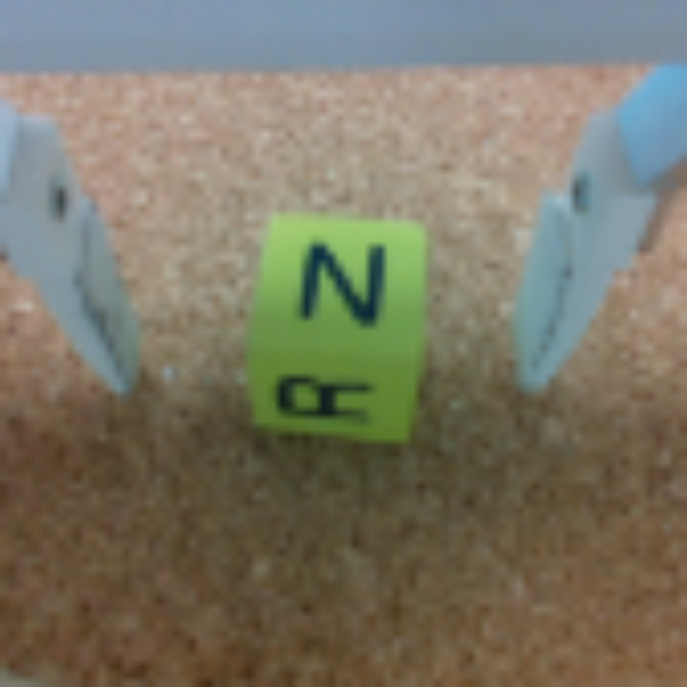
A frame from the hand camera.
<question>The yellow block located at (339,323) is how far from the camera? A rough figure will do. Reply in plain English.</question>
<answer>17cm or so.</answer>
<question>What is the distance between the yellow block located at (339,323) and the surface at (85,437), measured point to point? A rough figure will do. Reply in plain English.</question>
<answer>Approximately 7cm.</answer>
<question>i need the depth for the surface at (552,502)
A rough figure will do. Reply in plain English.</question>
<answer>About 18cm.</answer>
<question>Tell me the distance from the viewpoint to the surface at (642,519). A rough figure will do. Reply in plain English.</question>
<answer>That's 18cm.</answer>
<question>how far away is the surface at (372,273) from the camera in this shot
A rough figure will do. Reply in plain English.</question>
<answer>It's roughly 17cm from the lens.</answer>
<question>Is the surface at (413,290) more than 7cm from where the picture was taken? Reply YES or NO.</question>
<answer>YES</answer>
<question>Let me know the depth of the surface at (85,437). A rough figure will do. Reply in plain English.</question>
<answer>It's roughly 19cm from the lens.</answer>
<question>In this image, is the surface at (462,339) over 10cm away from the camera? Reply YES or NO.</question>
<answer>YES</answer>
